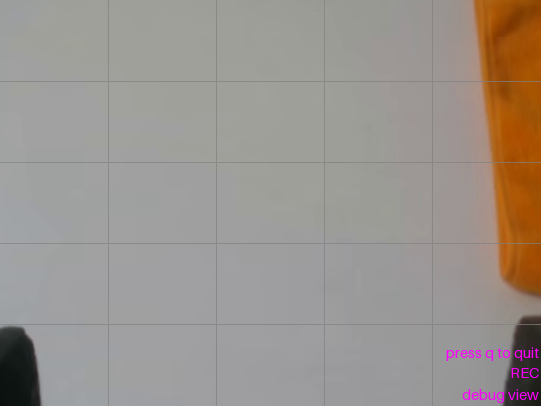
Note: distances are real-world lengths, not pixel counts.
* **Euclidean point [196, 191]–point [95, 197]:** 67 millimeters
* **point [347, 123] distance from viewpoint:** 508 millimeters
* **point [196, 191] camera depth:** 473 millimeters
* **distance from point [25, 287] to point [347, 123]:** 240 millimeters
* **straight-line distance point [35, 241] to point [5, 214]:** 31 millimeters
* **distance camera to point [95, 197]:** 471 millimeters
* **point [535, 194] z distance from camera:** 438 millimeters
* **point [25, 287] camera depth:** 431 millimeters
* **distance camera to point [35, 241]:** 451 millimeters
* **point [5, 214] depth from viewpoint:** 463 millimeters
